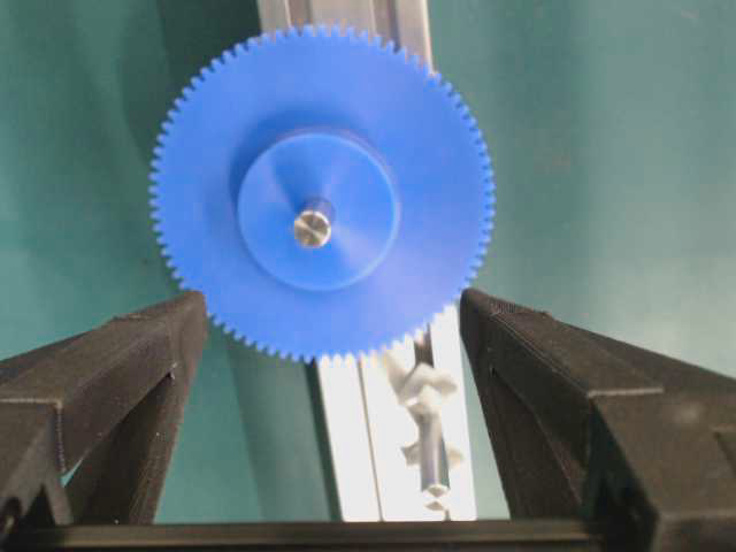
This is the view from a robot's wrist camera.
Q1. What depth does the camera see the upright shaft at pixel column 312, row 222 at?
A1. The camera is 0.228 metres from the upright shaft at pixel column 312, row 222.

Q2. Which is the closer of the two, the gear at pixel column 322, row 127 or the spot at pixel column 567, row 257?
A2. The gear at pixel column 322, row 127 is nearer the lens.

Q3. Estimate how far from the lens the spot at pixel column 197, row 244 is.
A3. Depth: 0.257 metres.

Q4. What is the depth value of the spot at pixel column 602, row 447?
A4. It's about 0.091 metres away.

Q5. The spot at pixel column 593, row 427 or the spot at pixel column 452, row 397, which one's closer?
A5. The spot at pixel column 593, row 427 is closer.

